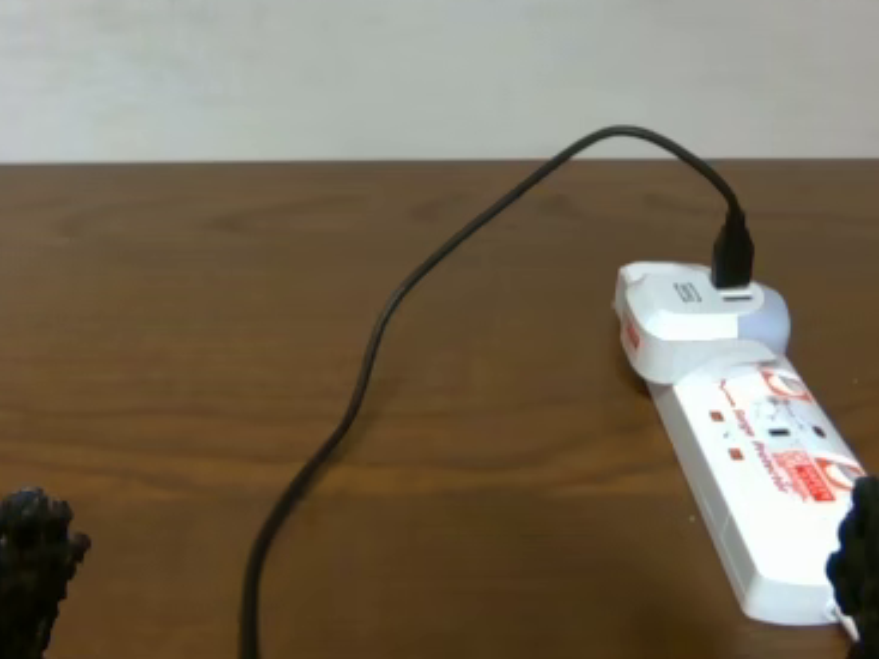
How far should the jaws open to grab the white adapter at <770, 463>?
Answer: 0.06 meters
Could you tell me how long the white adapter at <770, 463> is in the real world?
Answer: 0.16 meters
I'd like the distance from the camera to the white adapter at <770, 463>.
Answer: 0.30 meters
